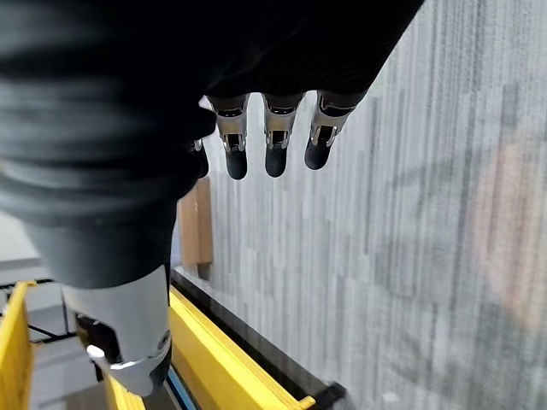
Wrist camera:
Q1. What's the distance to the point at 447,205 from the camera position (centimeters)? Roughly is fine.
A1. 49 cm

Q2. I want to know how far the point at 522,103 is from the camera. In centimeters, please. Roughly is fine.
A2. 40 cm

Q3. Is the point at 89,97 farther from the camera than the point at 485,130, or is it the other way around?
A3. the point at 485,130

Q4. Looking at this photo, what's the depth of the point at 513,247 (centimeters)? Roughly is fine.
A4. 42 cm

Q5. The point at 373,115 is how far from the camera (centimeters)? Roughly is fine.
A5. 57 cm

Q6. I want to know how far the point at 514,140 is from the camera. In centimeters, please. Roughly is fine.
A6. 41 cm

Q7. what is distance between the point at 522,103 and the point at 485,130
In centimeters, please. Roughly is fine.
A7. 6 cm

